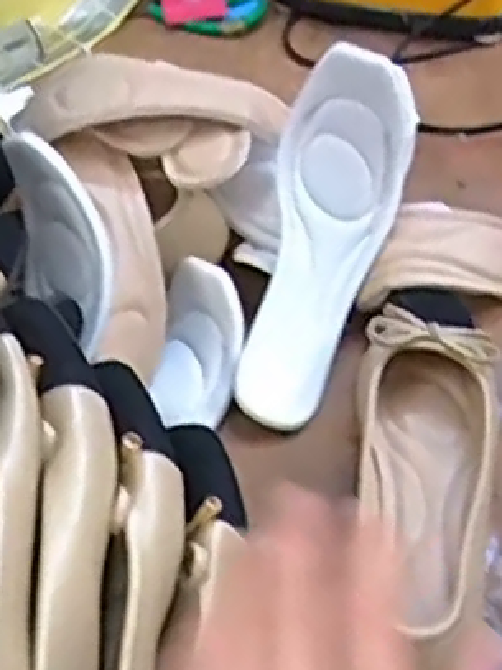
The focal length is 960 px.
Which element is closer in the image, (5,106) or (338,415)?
(338,415)

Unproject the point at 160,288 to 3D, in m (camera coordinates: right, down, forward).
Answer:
(-0.054, -0.027, 0.570)

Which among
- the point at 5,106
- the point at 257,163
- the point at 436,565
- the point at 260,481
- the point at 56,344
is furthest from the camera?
the point at 5,106

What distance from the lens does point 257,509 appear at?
1.731ft

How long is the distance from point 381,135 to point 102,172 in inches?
6.64

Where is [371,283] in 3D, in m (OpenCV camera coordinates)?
(0.074, -0.031, 0.583)

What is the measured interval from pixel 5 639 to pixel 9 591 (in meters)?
0.016

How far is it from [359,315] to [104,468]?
0.831 ft

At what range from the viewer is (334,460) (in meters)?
0.550

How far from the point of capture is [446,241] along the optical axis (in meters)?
0.578

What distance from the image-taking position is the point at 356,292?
59.0 cm

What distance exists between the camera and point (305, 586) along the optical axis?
0.884ft

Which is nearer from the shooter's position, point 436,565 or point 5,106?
point 436,565

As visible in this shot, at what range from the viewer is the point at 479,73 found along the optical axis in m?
0.749

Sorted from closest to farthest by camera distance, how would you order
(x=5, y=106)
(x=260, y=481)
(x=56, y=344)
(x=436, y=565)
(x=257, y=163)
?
(x=56, y=344) < (x=436, y=565) < (x=260, y=481) < (x=257, y=163) < (x=5, y=106)

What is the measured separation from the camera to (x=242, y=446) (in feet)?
1.840

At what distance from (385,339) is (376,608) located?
0.901 ft

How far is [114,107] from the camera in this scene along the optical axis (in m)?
0.569

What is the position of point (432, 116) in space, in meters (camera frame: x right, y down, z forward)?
(0.154, -0.187, 0.808)

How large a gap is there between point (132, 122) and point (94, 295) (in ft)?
0.395

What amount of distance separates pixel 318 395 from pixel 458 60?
34.3cm

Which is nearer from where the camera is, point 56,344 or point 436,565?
point 56,344

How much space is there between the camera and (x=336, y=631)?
0.263m
